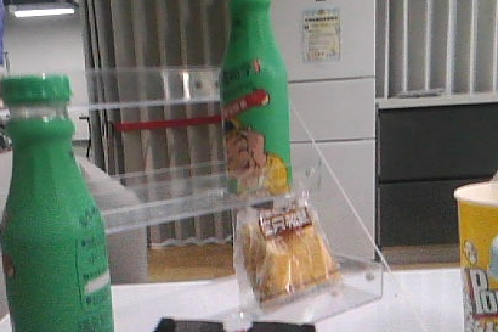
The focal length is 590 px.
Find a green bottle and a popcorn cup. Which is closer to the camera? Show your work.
Green bottle: at (51, 230), depth ≈ 36.5 cm
Popcorn cup: at (492, 207), depth ≈ 56.0 cm
Depths: 36.5 < 56.0
Closer to the camera: green bottle
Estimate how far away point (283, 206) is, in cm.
54.0
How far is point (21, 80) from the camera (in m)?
0.354
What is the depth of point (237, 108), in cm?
55.1
